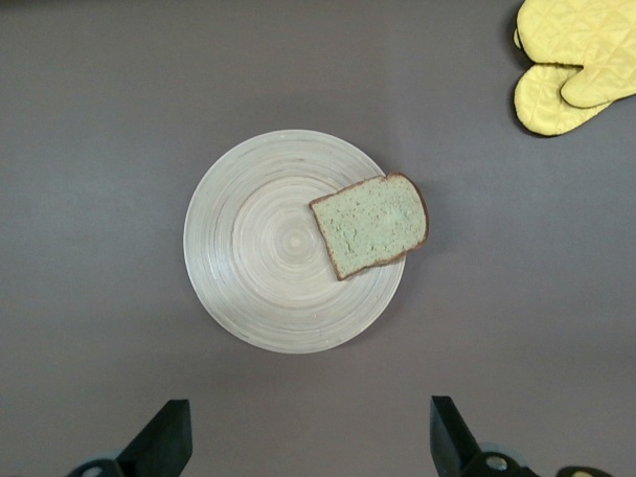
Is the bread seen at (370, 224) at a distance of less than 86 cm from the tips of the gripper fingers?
Yes
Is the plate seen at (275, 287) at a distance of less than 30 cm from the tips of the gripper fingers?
No
